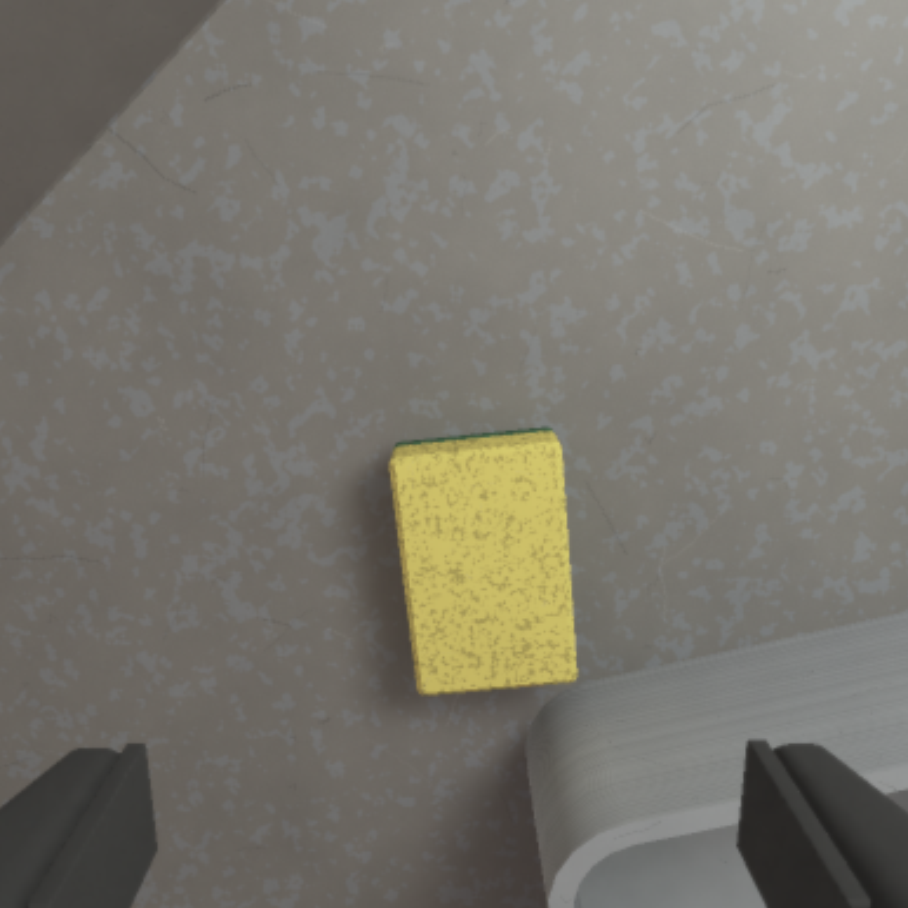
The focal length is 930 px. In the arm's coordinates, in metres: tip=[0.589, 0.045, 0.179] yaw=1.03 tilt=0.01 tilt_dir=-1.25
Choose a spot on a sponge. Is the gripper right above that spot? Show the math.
Sponge: at (485, 561)
Going straight down, the gripper lands at: (448, 429)
Offset right in the picture ≈ 0.013 m
Offset up in the picture ≈ -0.039 m
Picture right, in the arm's axes = (cos(yaw), sin(yaw)) = (cos(1.03), sin(1.03)) = (0.515, 0.857)
Picture up, in the arm's axes = (-sin(yaw), cos(yaw)) = (-0.857, 0.515)
Move = offset right * picture right + offset up * picture up = 0.013 * (0.515, 0.857) + (-0.039) * (-0.857, 0.515) = (0.040, -0.009) m
Goal = tip + move = (0.589, 0.045) + (0.040, -0.009) = (0.629, 0.036) m
Distance to move = sqrt(0.040^2 + (-0.009)^2) = 0.041 m
Lined up (within 0.02 m)? 0.041 >= 0.02, so no
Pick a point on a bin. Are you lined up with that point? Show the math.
Bin: at (899, 730)
Going straight down, the gripper lands at: (448, 429)
Offset right in the picture ≈ 0.135 m
Offset up in the picture ≈ -0.077 m
Picture right, in the arm's axes = (cos(yaw), sin(yaw)) = (cos(1.03), sin(1.03)) = (0.515, 0.857)
Picture up, in the arm's axes = (-sin(yaw), cos(yaw)) = (-0.857, 0.515)
Move = offset right * picture right + offset up * picture up = 0.135 * (0.515, 0.857) + (-0.077) * (-0.857, 0.515) = (0.136, 0.076) m
Goal = tip + move = (0.589, 0.045) + (0.136, 0.076) = (0.725, 0.121) m
Distance to move = sqrt(0.136^2 + 0.076^2) = 0.156 m
Lined up (within 0.02 m)? 0.156 >= 0.02, so no
